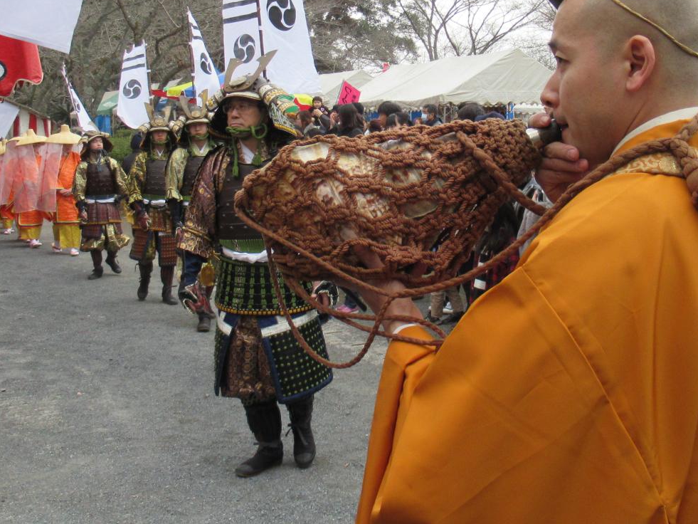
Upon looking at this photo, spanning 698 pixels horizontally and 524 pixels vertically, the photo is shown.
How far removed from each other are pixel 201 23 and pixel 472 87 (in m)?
7.43

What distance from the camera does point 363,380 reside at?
6.41 m

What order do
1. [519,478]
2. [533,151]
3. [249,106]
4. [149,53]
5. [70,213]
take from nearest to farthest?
[519,478] → [533,151] → [249,106] → [70,213] → [149,53]

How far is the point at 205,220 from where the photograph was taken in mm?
4848

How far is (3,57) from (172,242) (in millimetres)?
5209

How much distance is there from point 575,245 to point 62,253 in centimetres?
1444

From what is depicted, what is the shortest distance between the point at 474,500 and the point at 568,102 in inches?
25.0

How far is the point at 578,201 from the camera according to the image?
3.86 feet

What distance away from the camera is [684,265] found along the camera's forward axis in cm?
110

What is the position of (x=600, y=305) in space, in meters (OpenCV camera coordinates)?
(0.34, 0.06, 1.05)

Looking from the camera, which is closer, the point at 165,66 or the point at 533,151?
the point at 533,151

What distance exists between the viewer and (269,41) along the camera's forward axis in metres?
7.17

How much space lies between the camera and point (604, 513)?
107 cm

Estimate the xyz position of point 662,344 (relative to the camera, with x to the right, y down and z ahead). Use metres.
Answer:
(0.44, 0.11, 1.09)

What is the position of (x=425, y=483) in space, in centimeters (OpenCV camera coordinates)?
(11, 30, 111)

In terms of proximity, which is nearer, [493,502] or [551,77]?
[493,502]

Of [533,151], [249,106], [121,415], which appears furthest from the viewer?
[121,415]

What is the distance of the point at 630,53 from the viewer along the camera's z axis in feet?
3.92

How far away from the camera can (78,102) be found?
41.4 ft

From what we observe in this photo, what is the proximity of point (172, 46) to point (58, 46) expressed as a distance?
15.7m

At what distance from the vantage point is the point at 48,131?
53.0 feet

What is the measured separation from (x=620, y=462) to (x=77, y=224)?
13.9 metres

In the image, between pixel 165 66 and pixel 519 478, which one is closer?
pixel 519 478
